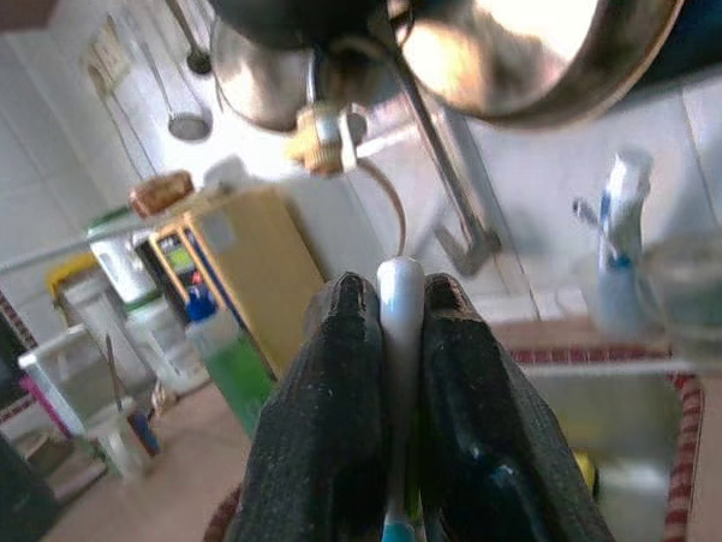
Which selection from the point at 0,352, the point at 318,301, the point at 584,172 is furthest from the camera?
the point at 0,352

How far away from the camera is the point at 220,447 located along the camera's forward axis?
0.649 m

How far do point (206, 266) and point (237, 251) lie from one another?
0.149 ft

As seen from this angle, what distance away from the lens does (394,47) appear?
480 millimetres

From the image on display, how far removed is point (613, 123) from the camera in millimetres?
439

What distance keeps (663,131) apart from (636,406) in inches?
9.73

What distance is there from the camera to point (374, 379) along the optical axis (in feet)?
0.211

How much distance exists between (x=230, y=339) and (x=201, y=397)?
33.8 cm

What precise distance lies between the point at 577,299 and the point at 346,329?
21.03 inches

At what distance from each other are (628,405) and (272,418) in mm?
478

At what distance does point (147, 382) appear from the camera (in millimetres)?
1030

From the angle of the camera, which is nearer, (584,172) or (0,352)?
(584,172)

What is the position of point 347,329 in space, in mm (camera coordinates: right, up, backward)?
(-2, -9, -71)

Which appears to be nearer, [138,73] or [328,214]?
[328,214]

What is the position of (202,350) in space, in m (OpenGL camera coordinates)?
(-0.189, -0.095, -0.577)

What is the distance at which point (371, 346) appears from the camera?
0.227ft

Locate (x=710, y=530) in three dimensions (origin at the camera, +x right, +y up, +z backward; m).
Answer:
(0.203, -0.150, -0.283)

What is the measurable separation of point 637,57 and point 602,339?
0.268m

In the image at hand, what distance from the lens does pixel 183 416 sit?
32.06 inches

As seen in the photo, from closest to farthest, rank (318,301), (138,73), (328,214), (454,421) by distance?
(454,421), (318,301), (328,214), (138,73)

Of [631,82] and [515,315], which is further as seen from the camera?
[515,315]

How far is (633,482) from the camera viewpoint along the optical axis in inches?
19.13

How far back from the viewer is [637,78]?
0.370 meters
